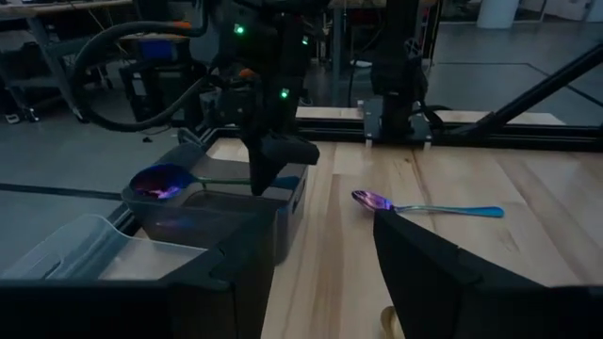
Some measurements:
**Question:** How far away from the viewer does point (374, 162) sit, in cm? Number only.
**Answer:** 53.7

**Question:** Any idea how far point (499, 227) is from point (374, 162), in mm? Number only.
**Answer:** 215

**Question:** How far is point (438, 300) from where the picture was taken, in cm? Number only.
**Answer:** 6.7

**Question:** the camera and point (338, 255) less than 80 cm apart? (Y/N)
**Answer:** Y

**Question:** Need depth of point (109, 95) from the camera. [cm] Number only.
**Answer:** 359.9

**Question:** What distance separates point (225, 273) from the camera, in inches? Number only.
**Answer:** 2.4

